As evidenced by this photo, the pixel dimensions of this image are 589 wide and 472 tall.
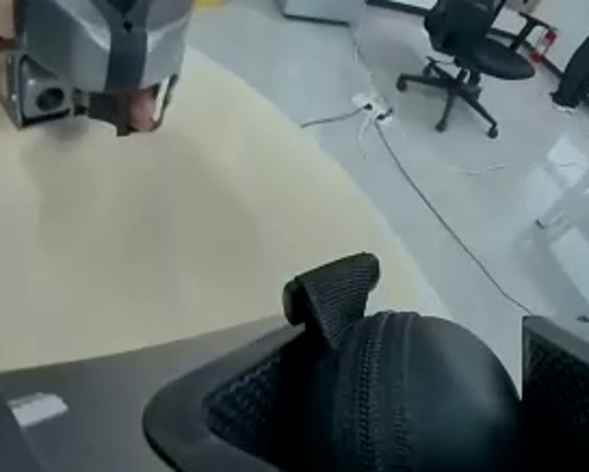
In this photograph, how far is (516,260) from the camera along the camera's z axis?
1.216 m

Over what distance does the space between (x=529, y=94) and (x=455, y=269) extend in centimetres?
216.4

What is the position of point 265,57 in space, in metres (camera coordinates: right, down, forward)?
(-0.214, -0.967, 1.712)

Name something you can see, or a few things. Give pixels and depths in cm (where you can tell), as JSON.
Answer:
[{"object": "case", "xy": [399, 447]}, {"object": "office chair", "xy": [470, 22], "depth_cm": 129.8}]

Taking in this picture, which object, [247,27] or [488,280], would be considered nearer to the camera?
[488,280]

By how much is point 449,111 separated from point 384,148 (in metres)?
0.522

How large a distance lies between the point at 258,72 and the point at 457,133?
1167 mm

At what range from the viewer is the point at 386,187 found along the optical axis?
4.442ft

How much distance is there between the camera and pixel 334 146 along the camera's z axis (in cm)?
144.2

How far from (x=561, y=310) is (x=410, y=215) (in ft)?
2.607

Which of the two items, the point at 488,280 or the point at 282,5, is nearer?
the point at 488,280

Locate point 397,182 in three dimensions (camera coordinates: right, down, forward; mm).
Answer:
(439, -225, 1373)

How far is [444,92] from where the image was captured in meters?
1.862

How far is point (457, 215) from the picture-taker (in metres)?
1.317

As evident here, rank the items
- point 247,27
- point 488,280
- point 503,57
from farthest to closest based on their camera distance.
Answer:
point 247,27 → point 503,57 → point 488,280

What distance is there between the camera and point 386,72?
1.845m

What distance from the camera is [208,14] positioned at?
73.23 inches

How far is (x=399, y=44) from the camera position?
6.922 ft
